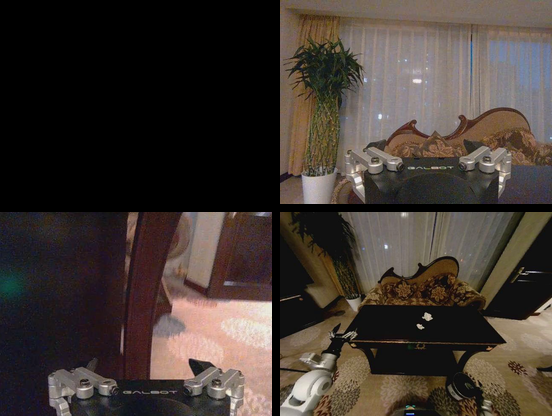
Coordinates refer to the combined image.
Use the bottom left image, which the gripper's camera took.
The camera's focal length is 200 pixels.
Compute the depth of the table leg at <143, 285> in camera coordinates.
(A) 1.4ft
(B) 0.8ft
A

Do you think the spot at pixel <202, 283> or the spot at pixel <132, 338> is closer to the camera?
(A) the spot at pixel <132, 338>
(B) the spot at pixel <202, 283>
A

What is the depth value of the spot at pixel <235, 316>?
(A) 2.7ft
(B) 0.7ft
(C) 1.4ft
(D) 5.3ft
D

What's the depth of the spot at pixel <226, 320> in this frame?
(A) 2.3ft
(B) 5.1ft
B

how far the table leg at <143, 285> from the spot at pixel <259, 316>
(A) 2.8ft
(B) 5.3ft
B

